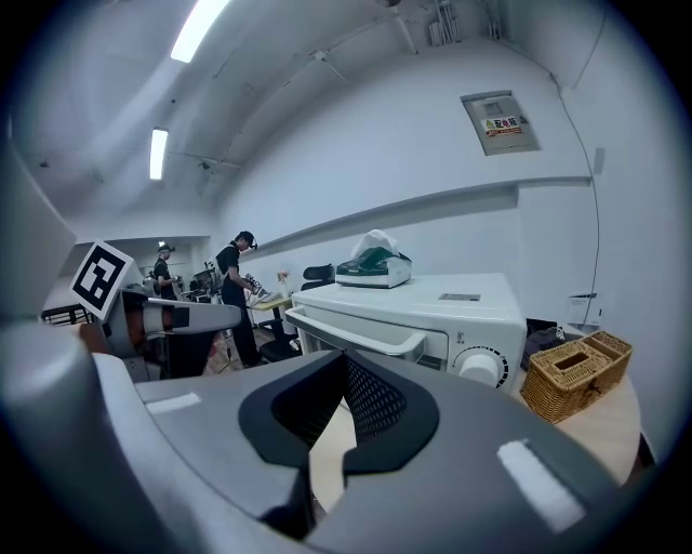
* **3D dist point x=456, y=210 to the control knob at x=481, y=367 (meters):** 1.24
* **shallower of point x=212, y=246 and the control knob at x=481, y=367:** control knob at x=481, y=367
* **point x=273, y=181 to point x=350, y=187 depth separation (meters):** 0.58
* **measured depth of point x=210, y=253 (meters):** 3.23
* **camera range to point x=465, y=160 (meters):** 0.82
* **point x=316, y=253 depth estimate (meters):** 1.78
